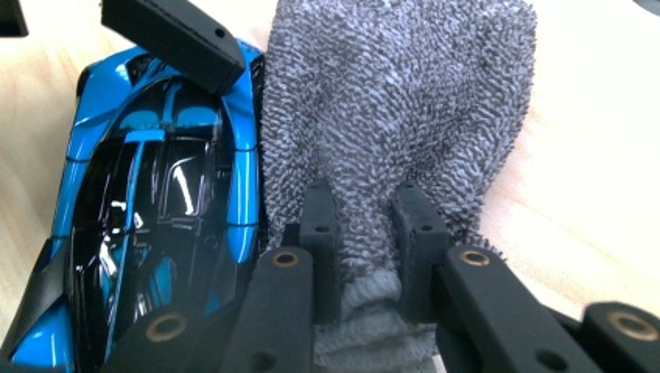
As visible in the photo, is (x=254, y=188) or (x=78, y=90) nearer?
(x=254, y=188)

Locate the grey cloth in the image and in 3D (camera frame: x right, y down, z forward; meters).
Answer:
(397, 117), at (0.017, -0.017, 0.083)

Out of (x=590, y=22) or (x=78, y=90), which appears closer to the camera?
(x=78, y=90)

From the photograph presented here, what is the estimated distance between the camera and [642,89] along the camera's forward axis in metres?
0.140

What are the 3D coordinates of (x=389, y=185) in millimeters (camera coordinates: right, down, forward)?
(15, 0, 82)

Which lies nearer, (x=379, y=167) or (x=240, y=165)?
(x=379, y=167)

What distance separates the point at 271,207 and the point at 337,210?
0.021m

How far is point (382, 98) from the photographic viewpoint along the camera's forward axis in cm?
8.4

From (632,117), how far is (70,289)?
203 millimetres

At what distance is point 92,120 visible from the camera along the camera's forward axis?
11.4 centimetres

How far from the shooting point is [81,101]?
0.115 metres

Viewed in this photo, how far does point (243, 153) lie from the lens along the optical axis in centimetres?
10.7

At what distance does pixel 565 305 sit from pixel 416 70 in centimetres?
9.1

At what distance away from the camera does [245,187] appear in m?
0.099

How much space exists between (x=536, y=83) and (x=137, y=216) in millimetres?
158

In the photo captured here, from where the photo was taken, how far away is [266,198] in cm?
9.3

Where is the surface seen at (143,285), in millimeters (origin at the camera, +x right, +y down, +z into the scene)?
(-47, 25, 86)

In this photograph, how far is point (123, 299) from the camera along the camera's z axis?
85mm
